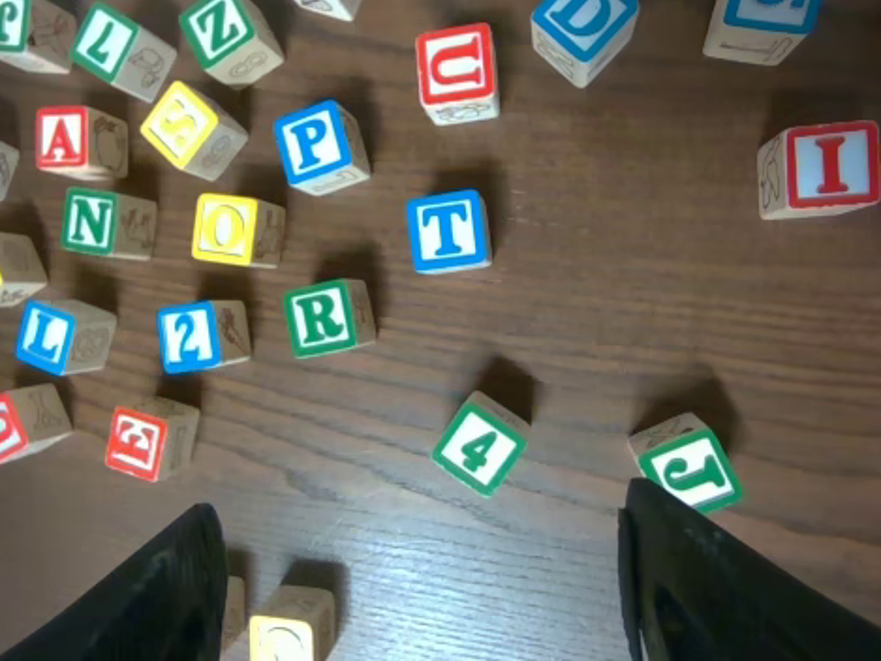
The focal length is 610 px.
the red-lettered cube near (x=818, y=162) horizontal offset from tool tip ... right 5.8 in
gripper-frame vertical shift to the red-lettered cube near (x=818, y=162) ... up 1.3 in
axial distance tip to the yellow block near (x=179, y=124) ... 8.5 in
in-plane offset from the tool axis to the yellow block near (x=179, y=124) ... left 4.1 in and up 1.5 in
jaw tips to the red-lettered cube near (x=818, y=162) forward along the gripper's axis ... 5.9 in
